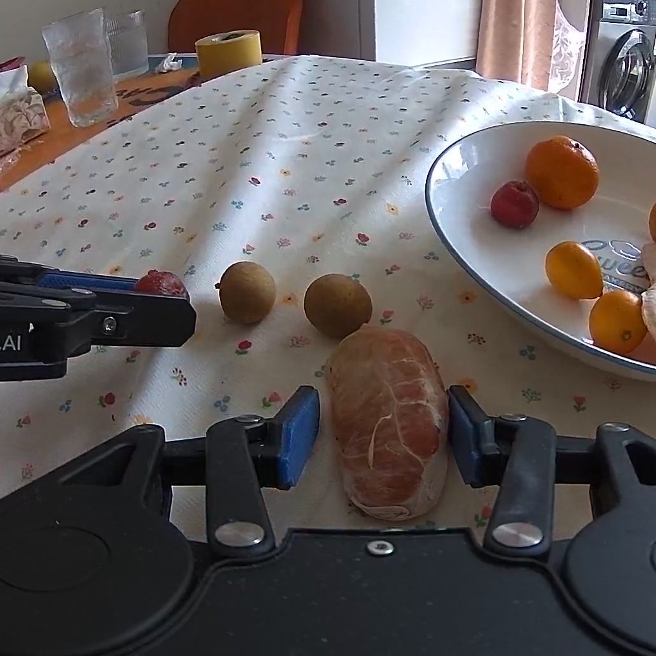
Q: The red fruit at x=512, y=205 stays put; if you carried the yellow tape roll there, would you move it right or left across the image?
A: Right
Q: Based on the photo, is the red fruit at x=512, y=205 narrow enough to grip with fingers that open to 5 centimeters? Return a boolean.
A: True
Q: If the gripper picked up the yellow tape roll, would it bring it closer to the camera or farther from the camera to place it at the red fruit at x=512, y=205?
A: Closer
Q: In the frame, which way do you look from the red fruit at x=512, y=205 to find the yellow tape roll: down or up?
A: Up
